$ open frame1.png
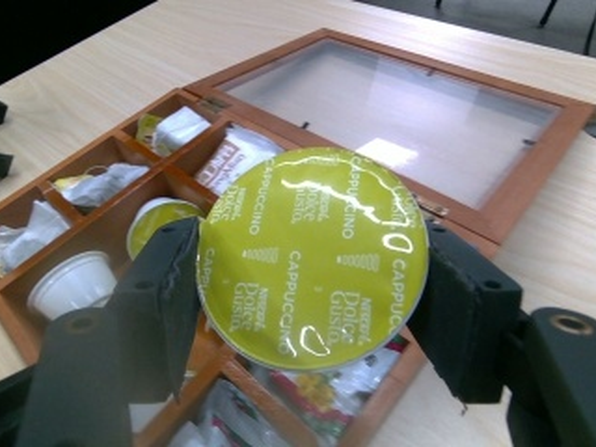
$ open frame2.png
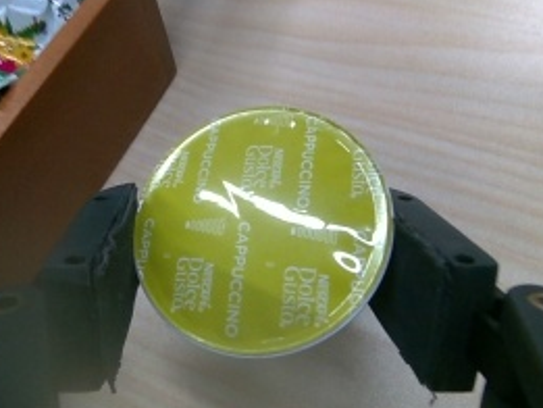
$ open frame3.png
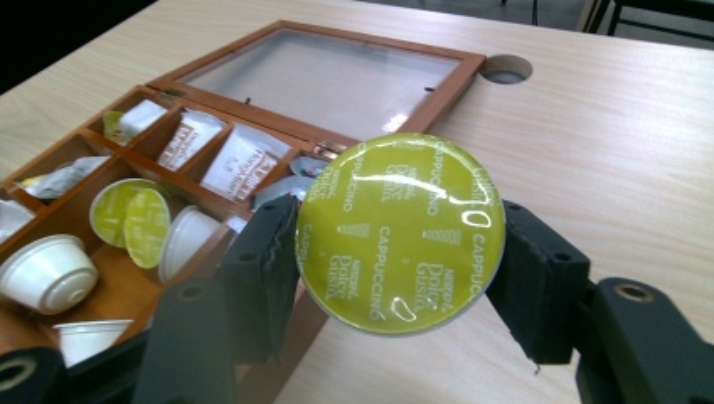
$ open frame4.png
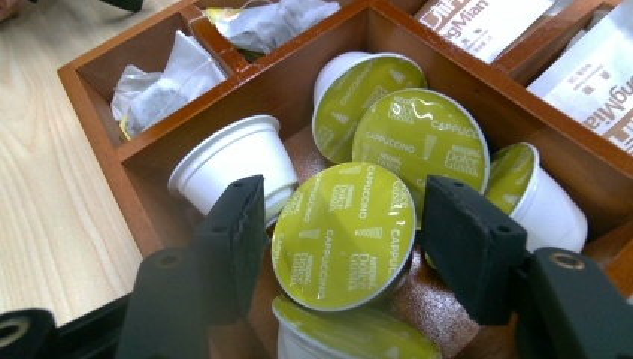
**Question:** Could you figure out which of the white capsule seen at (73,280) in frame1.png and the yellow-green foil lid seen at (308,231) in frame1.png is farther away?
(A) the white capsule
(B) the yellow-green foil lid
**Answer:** A

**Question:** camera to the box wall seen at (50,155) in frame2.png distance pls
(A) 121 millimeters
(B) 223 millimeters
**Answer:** A

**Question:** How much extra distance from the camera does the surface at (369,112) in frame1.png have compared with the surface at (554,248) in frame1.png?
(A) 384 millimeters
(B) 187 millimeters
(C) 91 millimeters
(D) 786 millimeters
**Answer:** C

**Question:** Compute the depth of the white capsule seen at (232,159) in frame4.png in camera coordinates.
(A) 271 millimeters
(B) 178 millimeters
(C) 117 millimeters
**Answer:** C

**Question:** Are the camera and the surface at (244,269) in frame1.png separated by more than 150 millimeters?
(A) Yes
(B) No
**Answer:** B

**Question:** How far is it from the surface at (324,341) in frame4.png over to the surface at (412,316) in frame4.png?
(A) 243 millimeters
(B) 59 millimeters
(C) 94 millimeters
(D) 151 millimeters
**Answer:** B

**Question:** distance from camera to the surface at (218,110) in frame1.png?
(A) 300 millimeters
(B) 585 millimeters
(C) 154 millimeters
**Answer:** A

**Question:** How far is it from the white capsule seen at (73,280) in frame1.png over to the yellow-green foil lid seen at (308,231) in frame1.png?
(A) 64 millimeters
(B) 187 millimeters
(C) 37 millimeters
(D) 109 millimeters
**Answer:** B

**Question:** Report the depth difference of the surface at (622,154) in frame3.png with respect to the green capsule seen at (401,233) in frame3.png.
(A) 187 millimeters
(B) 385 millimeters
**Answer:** A

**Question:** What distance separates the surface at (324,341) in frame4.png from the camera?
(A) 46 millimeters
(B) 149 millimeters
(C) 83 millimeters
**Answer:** C

